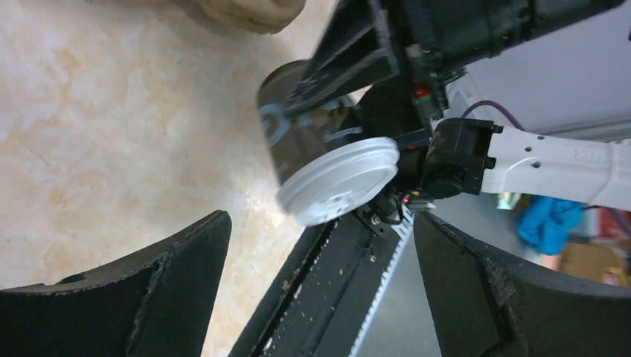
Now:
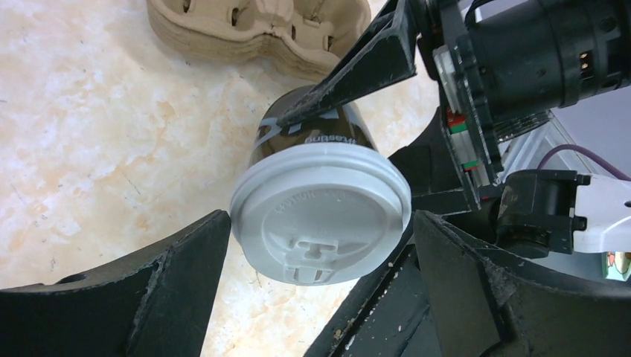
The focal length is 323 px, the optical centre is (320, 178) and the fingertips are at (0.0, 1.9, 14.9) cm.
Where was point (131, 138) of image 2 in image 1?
[23, 97]
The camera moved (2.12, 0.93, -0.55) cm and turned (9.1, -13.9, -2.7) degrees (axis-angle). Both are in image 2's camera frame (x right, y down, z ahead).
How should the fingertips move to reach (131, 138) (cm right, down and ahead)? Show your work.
Match in image 1: (23, 97)
Lens distortion: small
Corrected for the turn = (23, 97) rotated by (-9.1, 13.9, 2.7) degrees = (151, 149)
Shift in x = 151 - 131 = 20 px
Pixels from centre = 151 - 320 = -169 px
Depth = (focal length * move right - pixels from centre * move ahead) / shift = (323 * 2.12 - (-169) * (-0.55)) / 20 = (684.76 - 92.95) / 20 = 591.81 / 20 = 29.6 cm
Right of the camera: about -17.6 cm
Down from the camera: about -3.7 cm
From the fingertips = (right, down, depth) - fingertips = (-17.6, -3.7, 29.6) - (0.0, 1.9, 14.9) = (-17.6, -5.6, 14.7) cm
Is that point where the fingertips would close? no
